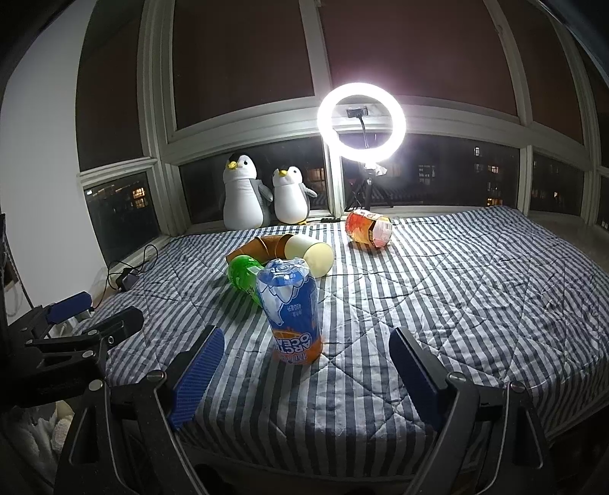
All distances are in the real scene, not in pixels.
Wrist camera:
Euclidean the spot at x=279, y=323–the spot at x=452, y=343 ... 24 centimeters
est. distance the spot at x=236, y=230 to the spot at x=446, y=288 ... 70 centimeters
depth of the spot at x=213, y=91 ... 69 centimeters
